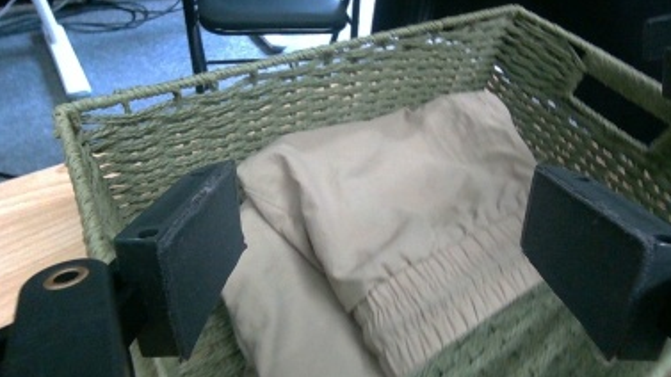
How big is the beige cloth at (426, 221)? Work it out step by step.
Real span ~ 17.4 cm
Opposite edges: (356, 123), (491, 313)
Span in pixels = sqrt((491 - 356)**2 + (313 - 123)**2) = 233 px
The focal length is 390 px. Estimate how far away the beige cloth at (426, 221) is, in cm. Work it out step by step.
Distance = focal length * real span / span in pixels = 390 * 17.4 / 233 = 29.1 cm
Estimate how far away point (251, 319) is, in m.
0.246
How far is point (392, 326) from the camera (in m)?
0.222
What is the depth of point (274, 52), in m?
1.605
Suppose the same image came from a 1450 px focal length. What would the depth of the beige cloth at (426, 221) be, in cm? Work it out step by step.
Distance = focal length * real span / span in pixels = 1450 * 17.4 / 233 = 108.3 cm
